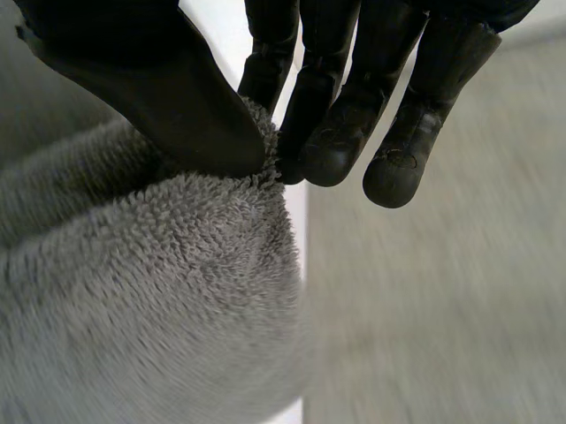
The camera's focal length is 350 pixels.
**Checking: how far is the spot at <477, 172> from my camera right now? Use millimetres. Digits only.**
632

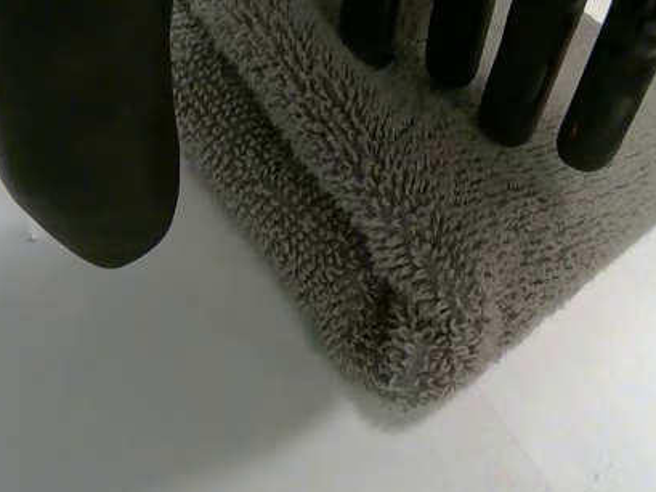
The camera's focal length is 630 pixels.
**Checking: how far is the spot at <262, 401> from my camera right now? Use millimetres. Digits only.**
182

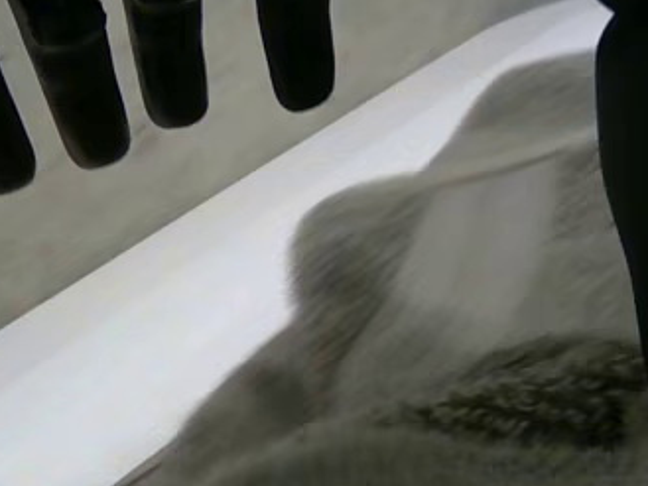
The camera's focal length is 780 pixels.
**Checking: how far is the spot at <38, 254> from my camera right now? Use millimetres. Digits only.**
587

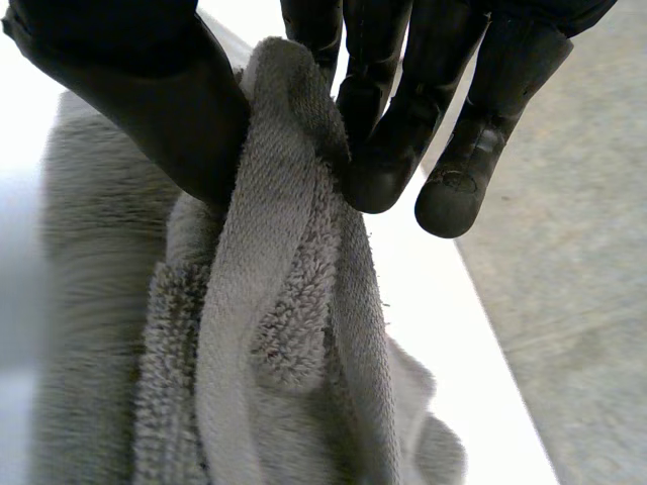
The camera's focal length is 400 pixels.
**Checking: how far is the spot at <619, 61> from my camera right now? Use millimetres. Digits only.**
563

